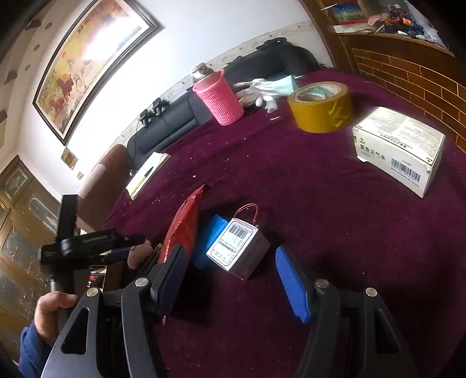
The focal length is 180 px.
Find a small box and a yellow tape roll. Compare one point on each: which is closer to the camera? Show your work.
Small box: pixel (238, 250), depth ≈ 15.3 cm
Yellow tape roll: pixel (320, 108), depth ≈ 20.8 cm
Compare the depths: 15.3 < 20.8
Answer: small box
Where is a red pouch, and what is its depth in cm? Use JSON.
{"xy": [183, 227], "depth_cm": 19.7}
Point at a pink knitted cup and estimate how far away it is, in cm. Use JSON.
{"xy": [221, 99], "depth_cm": 39.8}
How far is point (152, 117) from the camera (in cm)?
144.1
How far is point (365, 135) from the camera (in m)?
0.142
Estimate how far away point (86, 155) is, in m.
1.736
